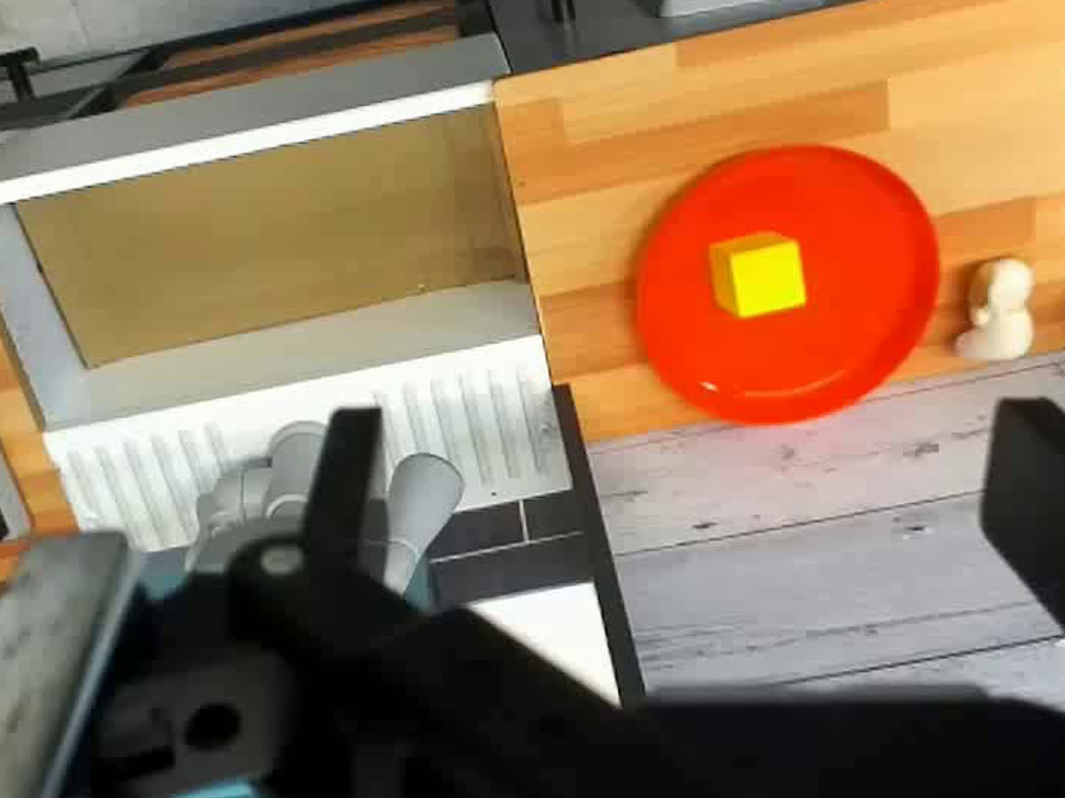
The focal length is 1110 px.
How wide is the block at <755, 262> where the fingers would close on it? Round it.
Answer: 5 centimeters, roughly.
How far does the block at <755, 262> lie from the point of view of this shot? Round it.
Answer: It's about 67 centimeters away.
